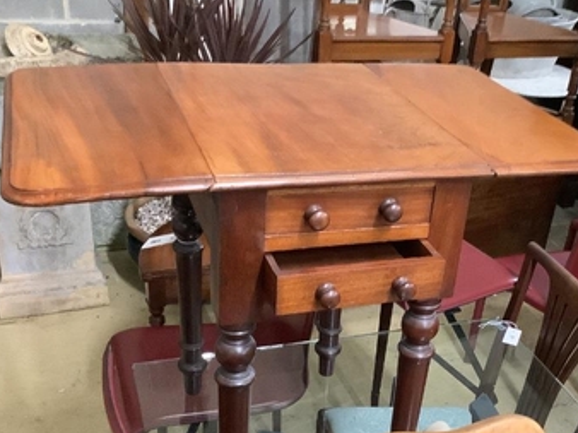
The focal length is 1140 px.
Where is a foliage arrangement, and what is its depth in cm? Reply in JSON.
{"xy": [202, 28], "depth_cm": 326.5}
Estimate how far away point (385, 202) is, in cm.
198.9
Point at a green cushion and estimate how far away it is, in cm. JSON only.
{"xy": [380, 423], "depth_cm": 238.8}
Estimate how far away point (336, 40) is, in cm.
307.8
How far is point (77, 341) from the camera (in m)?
3.33
